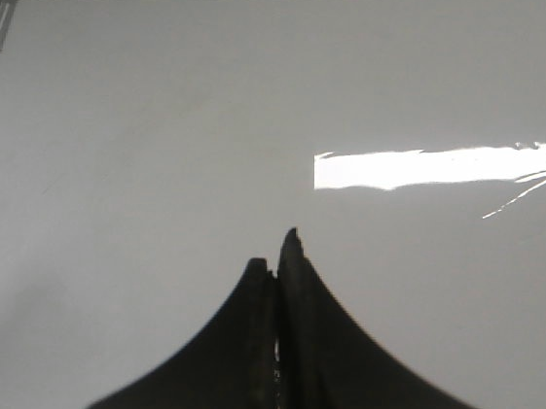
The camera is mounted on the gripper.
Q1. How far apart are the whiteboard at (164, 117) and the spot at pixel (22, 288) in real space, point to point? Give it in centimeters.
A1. 23.0

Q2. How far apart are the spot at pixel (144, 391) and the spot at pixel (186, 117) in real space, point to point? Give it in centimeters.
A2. 51.2

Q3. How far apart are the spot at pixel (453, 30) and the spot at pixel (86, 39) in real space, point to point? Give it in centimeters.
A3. 46.8

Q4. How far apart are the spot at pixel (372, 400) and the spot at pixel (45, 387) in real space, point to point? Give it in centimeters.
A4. 44.4

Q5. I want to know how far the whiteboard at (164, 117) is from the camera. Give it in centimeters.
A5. 55.3

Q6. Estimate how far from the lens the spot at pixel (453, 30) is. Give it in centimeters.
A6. 60.3

